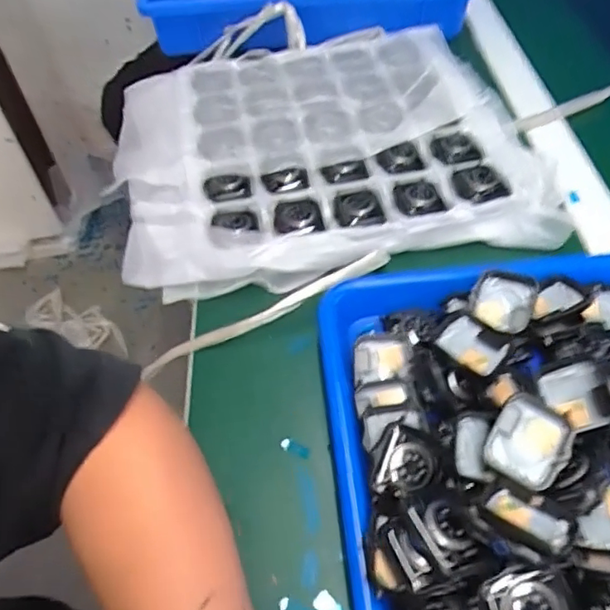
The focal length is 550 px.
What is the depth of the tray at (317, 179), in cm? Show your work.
Edges: (121, 273), (562, 204)
Physical size ≈ 41.2 cm
Size in pixels = √((562 - 121)² + (273 - 204)²) = 446 px
Depth = focal length × physical size / size in pixels = 550 × 41.2 / 446 = 50.8 cm
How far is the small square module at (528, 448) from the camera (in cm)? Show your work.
Edges: (495, 420), (568, 462)
Physical size ≈ 4.4 cm
Size in pixels = √((568 - 495)² + (462 - 420)²) = 84 px
Depth = focal length × physical size / size in pixels = 550 × 4.4 / 84 = 28.8 cm
